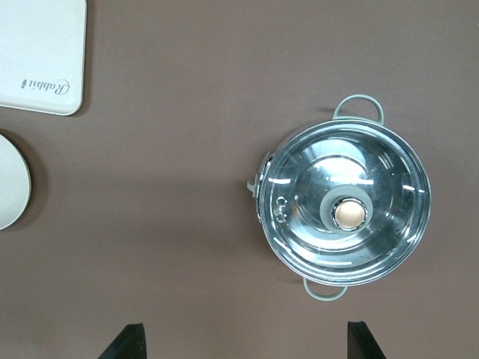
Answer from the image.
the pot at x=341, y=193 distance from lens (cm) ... 44.3
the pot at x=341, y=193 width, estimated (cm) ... 23.9
